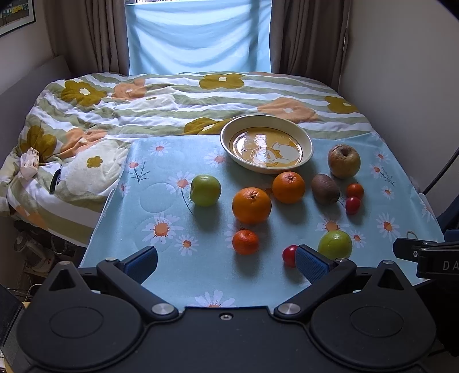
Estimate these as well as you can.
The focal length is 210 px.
Okay, so there's the orange at pixel (251, 202). Is the cream bowl at pixel (246, 122) closer to the camera than that, or farther? Answer: farther
right or left: where does the light blue daisy cloth at pixel (150, 207) have to go to get to the orange at pixel (251, 202)? Answer: right
The light blue daisy cloth at pixel (150, 207) is the target. Which way does the cream bowl at pixel (246, 122) have to move in the image to reach it, right or left? Answer: left
From the camera's point of view, does the green fruit at pixel (206, 188) need to move closer or farther to get to the cream bowl at pixel (246, 122)? Answer: farther
Is the orange at pixel (251, 202) too wide to fit between the fingers when they open to 40mm? Answer: yes
